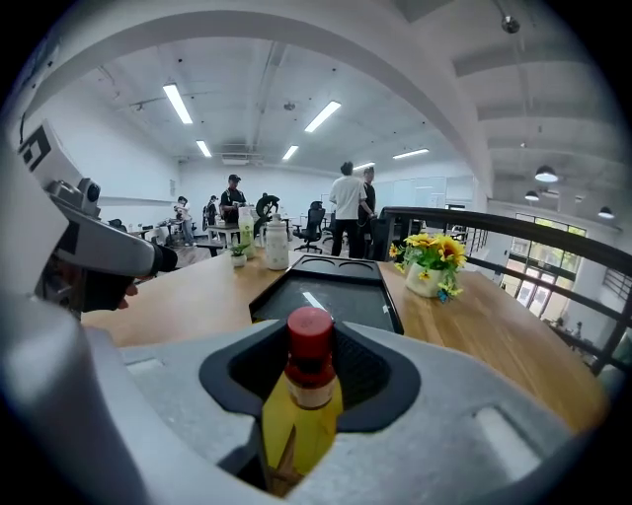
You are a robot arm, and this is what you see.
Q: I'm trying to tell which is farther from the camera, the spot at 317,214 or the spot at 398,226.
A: spot at 317,214
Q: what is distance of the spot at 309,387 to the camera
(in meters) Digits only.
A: 0.09
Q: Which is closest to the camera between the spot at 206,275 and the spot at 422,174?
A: spot at 206,275
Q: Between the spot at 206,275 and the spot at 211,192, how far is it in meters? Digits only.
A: 6.07
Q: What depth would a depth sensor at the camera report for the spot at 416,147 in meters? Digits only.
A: 3.65
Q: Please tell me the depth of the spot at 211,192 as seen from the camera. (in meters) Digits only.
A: 4.81
